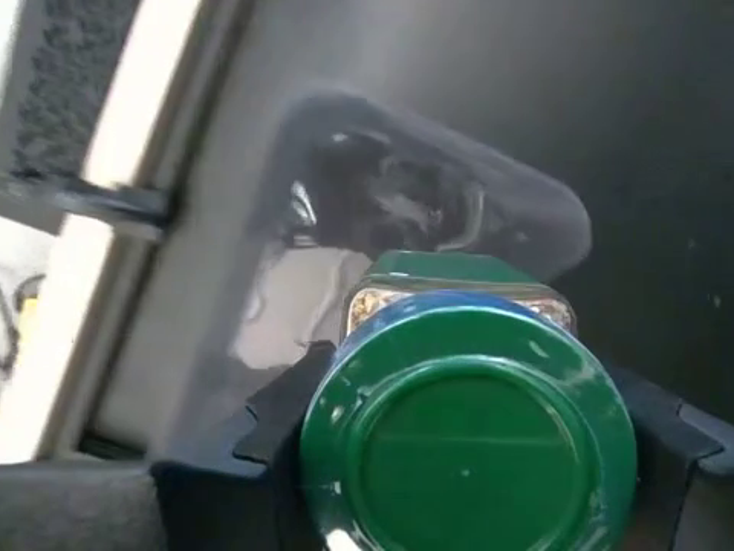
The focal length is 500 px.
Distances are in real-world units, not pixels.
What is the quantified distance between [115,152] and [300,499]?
0.238 meters

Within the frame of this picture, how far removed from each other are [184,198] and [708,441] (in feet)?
0.883

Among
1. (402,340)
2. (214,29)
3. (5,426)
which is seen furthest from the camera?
(5,426)

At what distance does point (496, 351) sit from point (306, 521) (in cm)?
3.6

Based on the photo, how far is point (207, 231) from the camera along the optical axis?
11.13 inches

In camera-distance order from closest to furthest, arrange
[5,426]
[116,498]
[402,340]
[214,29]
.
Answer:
1. [116,498]
2. [402,340]
3. [214,29]
4. [5,426]

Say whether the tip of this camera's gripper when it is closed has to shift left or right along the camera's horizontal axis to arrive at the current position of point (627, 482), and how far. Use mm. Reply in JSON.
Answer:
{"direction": "right", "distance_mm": 18}

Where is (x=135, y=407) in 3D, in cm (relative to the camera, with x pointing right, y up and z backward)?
(-14.0, -8.0, -30.6)

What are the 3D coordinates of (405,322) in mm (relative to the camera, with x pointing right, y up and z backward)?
(5, -6, -64)

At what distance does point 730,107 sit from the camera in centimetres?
27.8

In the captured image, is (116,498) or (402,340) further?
(402,340)

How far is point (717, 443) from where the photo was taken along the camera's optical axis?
2.32 inches

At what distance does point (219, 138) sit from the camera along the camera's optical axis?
273 millimetres

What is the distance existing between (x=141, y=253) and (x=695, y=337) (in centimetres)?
34.4

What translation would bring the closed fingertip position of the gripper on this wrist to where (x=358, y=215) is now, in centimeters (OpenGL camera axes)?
(-2.1, 5.5, -17.6)

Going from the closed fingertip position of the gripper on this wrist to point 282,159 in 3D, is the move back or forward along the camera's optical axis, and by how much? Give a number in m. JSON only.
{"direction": "forward", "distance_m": 0.167}

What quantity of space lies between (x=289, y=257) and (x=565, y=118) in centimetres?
17.7

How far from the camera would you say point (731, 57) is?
27.2 cm

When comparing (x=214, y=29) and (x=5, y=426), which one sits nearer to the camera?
(x=214, y=29)

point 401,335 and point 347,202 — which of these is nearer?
point 401,335

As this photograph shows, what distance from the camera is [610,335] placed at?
308mm

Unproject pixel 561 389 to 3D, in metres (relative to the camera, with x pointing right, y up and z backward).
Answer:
(0.025, -0.015, -0.062)

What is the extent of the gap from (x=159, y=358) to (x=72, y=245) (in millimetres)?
80

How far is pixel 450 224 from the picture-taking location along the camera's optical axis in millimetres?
288

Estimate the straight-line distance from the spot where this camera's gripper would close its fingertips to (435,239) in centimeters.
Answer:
18.6

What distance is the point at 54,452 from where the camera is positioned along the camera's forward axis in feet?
0.944

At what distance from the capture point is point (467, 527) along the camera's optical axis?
0.204 feet
